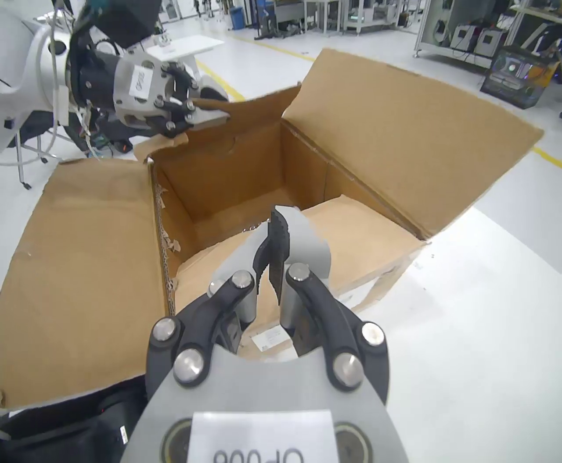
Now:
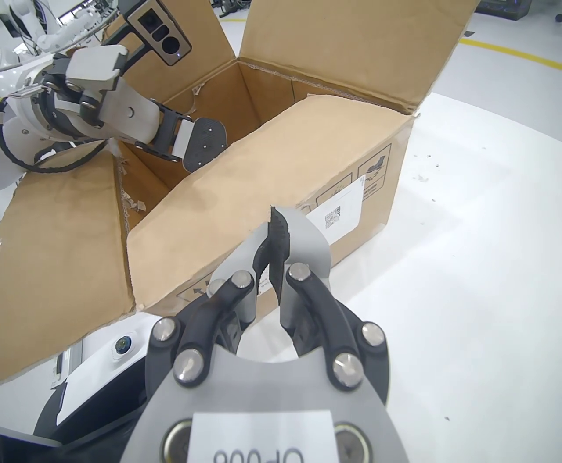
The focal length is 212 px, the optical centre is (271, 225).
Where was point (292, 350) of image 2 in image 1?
hidden
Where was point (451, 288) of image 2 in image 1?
[426, 375]
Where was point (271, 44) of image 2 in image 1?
[317, 122]
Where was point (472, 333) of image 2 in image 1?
[436, 419]
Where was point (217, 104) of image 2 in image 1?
[253, 152]
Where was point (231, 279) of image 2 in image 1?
on the gripper
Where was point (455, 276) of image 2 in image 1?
[431, 365]
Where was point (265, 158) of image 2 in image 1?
hidden
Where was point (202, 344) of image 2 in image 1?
on the gripper
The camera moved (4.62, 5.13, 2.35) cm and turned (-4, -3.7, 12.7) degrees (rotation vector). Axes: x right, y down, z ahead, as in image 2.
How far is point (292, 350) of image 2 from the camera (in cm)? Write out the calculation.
Match in image 1: hidden, so can't triangulate
Estimated depth ≈ 23.9 cm
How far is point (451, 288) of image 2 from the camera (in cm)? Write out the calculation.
Match in image 1: (426, 375)
Lens distortion: too large to triangulate
Estimated depth ≈ 21.5 cm
